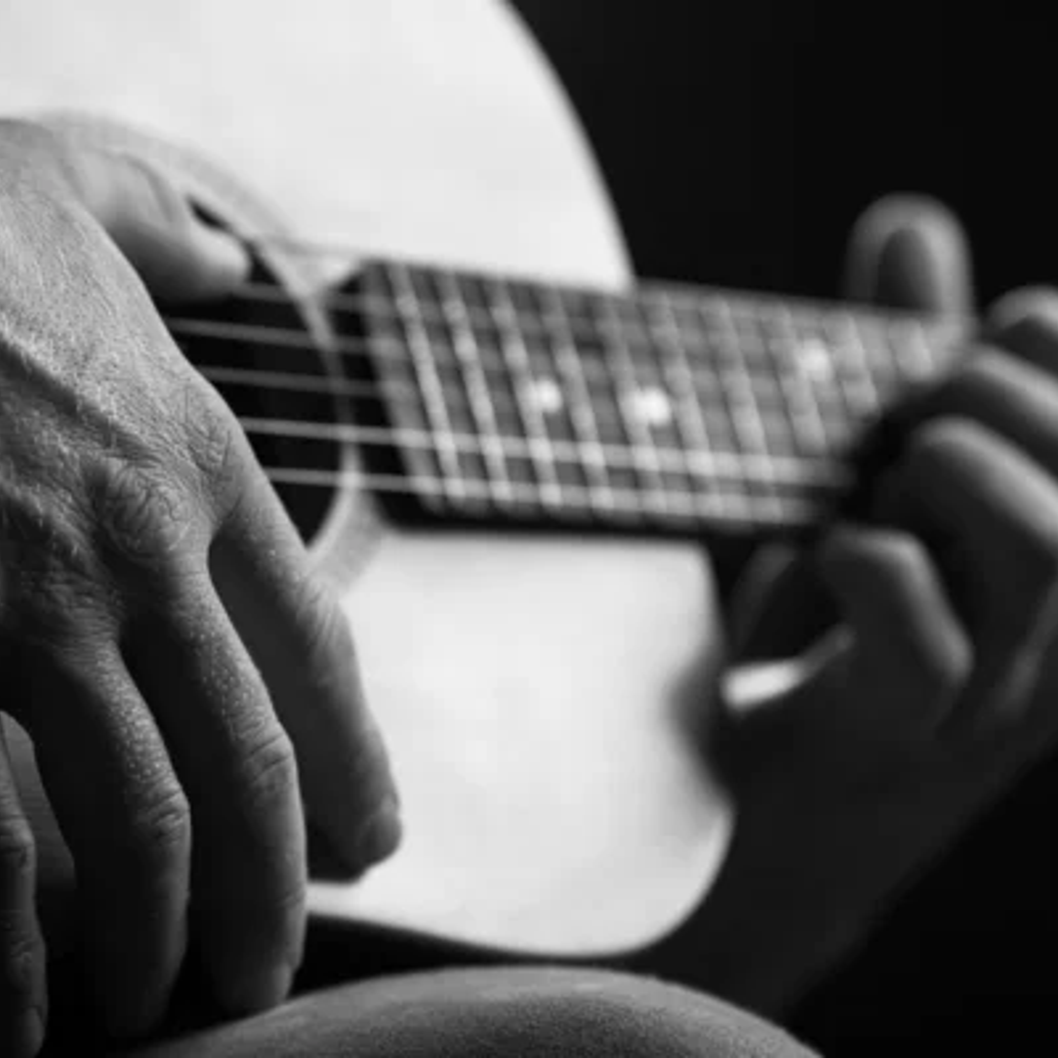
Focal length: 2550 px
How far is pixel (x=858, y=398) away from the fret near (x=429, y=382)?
14.3 cm.

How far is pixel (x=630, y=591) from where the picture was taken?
59.1 cm.

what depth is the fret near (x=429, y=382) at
57.0 cm.

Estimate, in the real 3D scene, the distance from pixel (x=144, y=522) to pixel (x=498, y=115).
24.2 cm.

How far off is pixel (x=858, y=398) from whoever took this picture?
66.2 cm.

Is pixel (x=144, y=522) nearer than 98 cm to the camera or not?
Yes.

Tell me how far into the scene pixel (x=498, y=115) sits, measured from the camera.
63.8 cm.

